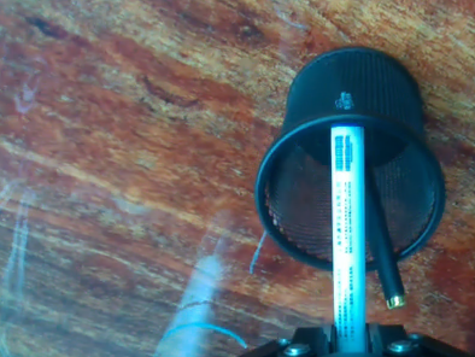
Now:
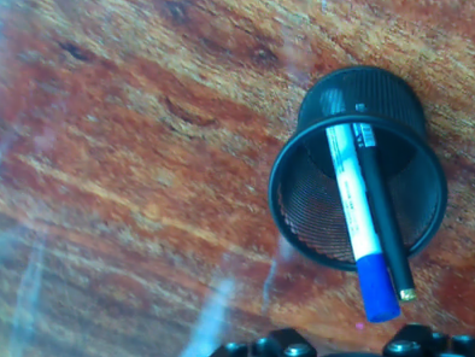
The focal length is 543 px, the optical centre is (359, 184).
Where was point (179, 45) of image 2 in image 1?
[156, 20]
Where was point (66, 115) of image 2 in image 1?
[38, 94]
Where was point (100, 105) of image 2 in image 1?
[74, 84]
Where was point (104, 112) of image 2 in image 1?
[78, 92]
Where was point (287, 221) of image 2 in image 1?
[275, 221]
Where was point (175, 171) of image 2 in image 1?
[156, 154]
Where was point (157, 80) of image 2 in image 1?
[133, 58]
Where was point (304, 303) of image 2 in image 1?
[294, 284]
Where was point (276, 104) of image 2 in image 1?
[263, 84]
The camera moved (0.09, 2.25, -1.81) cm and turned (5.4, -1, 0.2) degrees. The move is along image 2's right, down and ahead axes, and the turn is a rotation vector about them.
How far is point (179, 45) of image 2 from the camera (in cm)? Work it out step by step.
In image 1: (156, 20)
Lens distortion: small
Corrected for the turn = (156, 20) rotated by (-5.4, 1, -0.2) degrees = (171, 76)
Disparity in y = 76 - 45 = 31 px
Pixels from centre = 76 - 184 = -108 px
Depth = (focal length × move down - pixels from centre × move ahead) / disparity = (543 × 2.25 - (-108) × (-1.81)) / 31 = (1221.75 - 195.48) / 31 = 1026.27 / 31 = 33.1 cm
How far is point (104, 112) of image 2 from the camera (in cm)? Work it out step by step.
In image 1: (78, 92)
Lens distortion: small
Corrected for the turn = (78, 92) rotated by (-5.4, 1, -0.2) degrees = (93, 145)
Disparity in y = 145 - 112 = 33 px
Pixels from centre = 145 - 184 = -39 px
Depth = (focal length × move down - pixels from centre × move ahead) / disparity = (543 × 2.25 - (-39) × (-1.81)) / 33 = (1221.75 - 70.59) / 33 = 1151.16 / 33 = 34.9 cm
